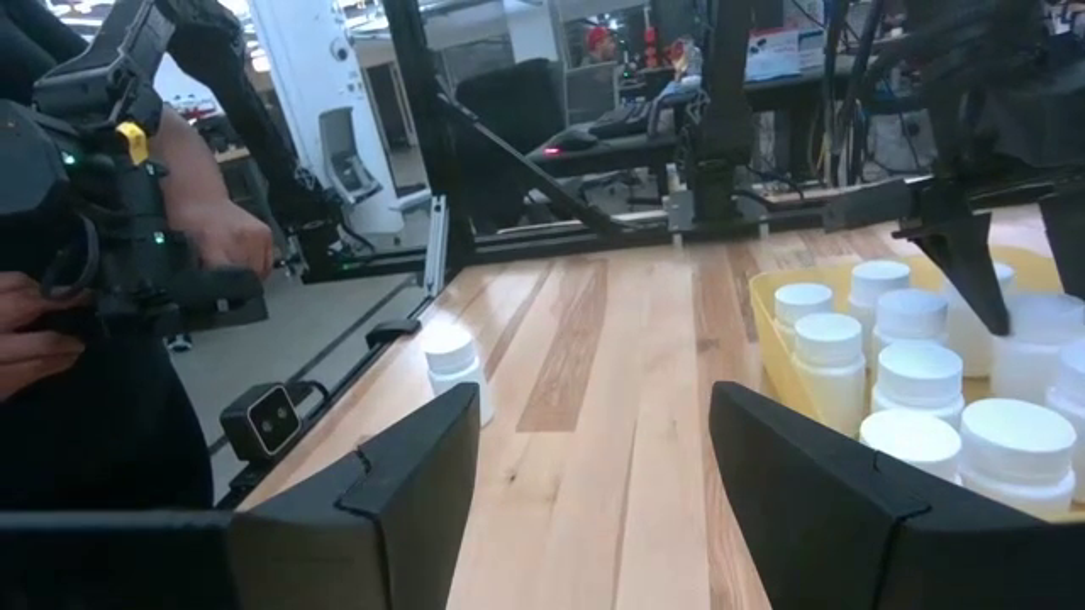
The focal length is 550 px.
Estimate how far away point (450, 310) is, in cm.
66.1
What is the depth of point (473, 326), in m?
0.60
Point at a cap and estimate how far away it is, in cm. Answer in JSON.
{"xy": [826, 331], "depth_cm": 31.6}
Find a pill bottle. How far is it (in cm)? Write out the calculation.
Pixel: (804, 299)
Edges: (776, 327), (820, 284)
Span in pixels = √((820 - 776)² + (327 - 284)²) = 62 px
Real span ≈ 4.0 cm
Distance from the camera = focal length × real span / span in pixels = 550 × 4.0 / 62 = 35.5 cm
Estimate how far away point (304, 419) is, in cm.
46.8
